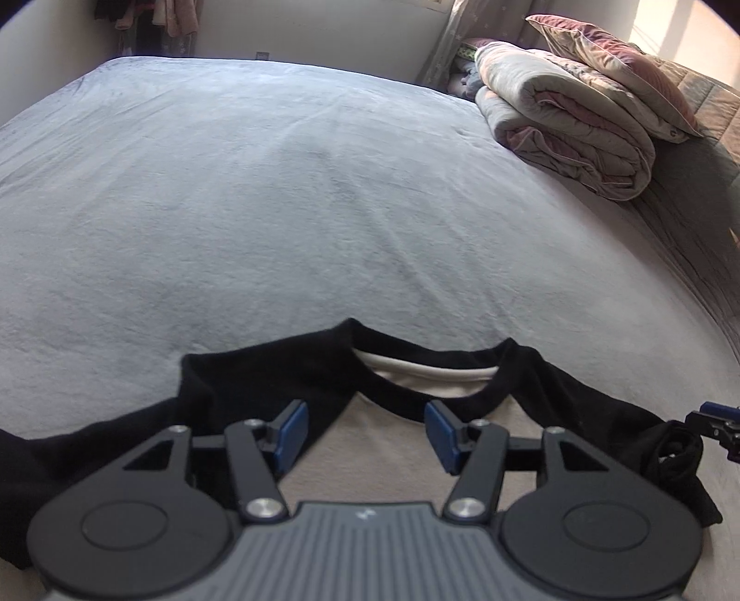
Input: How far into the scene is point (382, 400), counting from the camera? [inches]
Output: It's roughly 9 inches from the lens.
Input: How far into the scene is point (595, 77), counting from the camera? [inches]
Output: It's roughly 24 inches from the lens.
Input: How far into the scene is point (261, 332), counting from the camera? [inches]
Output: It's roughly 10 inches from the lens.
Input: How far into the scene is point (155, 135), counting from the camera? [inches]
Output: It's roughly 17 inches from the lens.
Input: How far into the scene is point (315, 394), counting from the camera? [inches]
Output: It's roughly 9 inches from the lens.
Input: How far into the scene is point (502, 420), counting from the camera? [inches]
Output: It's roughly 10 inches from the lens.
